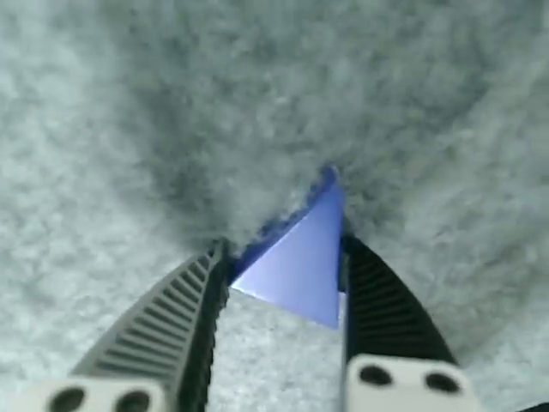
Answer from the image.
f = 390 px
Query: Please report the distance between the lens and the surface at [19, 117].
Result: 8.0 centimetres.
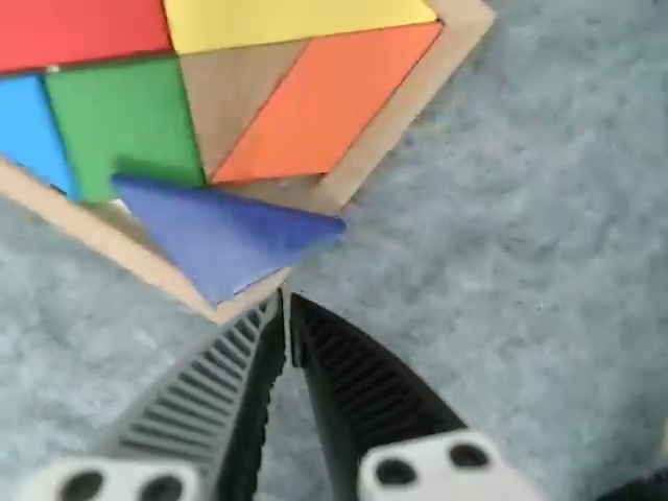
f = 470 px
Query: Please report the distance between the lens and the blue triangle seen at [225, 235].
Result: 12.7 centimetres.
